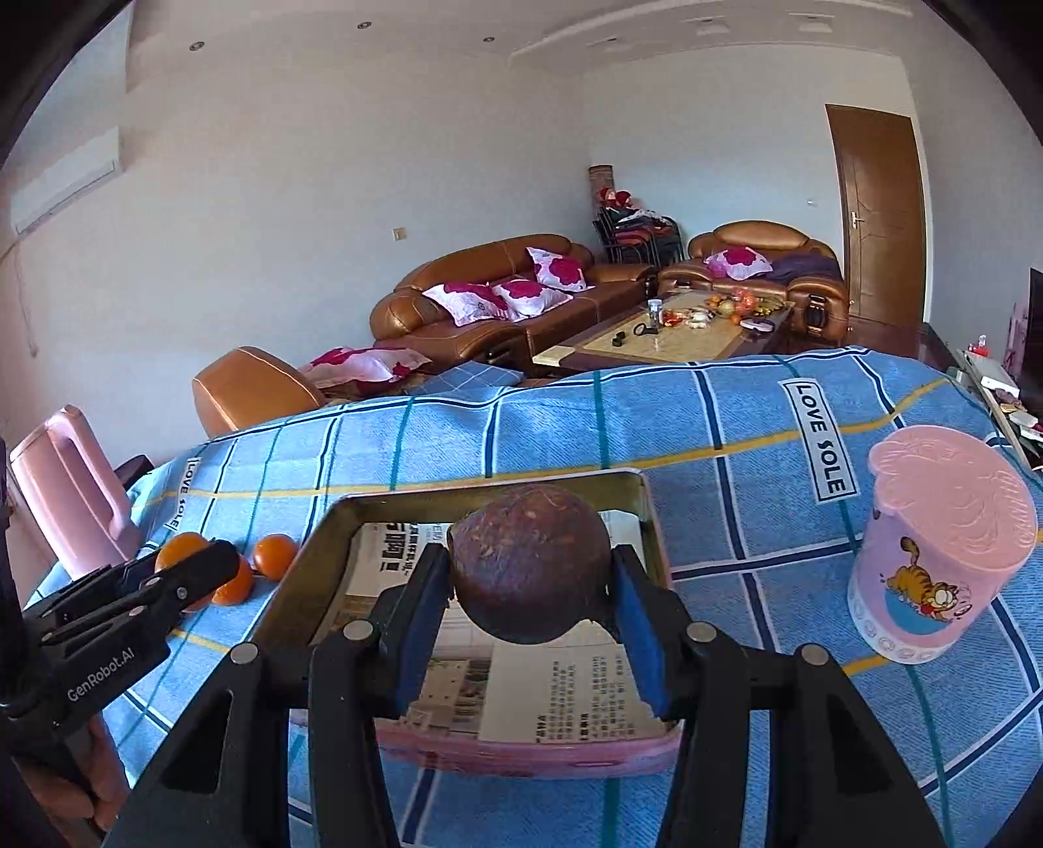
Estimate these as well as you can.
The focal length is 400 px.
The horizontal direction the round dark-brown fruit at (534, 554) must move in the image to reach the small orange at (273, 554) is left.
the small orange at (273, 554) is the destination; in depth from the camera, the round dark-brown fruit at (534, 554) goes farther
